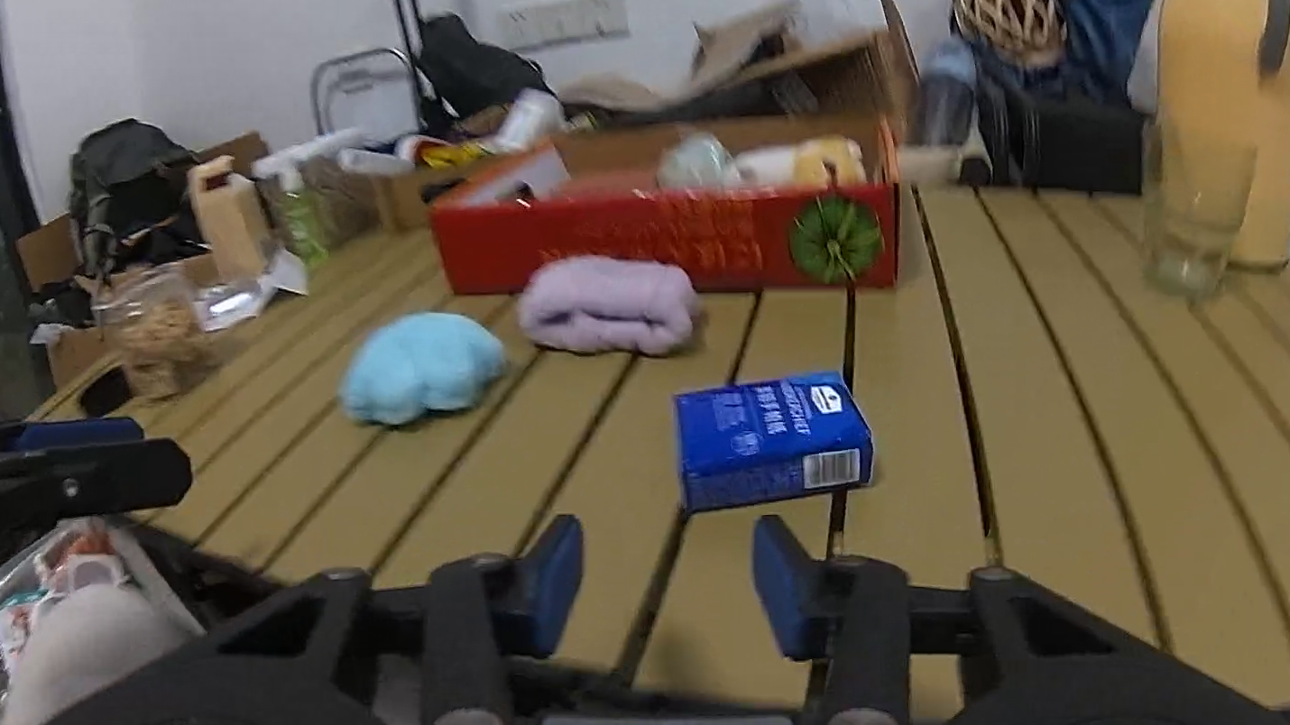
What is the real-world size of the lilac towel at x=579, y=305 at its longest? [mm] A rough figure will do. 105
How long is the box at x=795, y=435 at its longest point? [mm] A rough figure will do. 72
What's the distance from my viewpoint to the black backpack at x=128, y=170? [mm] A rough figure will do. 1193
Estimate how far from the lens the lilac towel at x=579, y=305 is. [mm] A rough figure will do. 378
